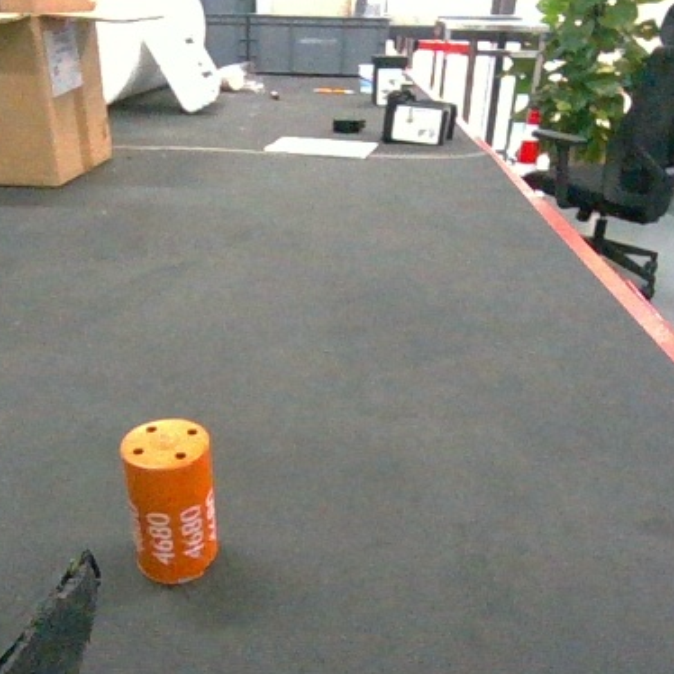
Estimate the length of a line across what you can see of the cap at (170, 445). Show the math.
Physical size ≈ 4.3 cm
Edge pixels: (123, 445), (208, 445)
Size in the image = 208 - 123 = 85 px
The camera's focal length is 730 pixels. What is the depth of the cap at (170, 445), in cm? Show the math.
Depth = focal length × physical size / size in the image = 730 × 4.3 / 85 = 36.9 cm
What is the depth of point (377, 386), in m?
0.61
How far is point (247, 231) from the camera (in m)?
0.98
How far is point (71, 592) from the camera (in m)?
0.09
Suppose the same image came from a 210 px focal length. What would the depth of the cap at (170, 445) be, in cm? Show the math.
Depth = focal length × physical size / size in the image = 210 × 4.3 / 85 = 10.6 cm
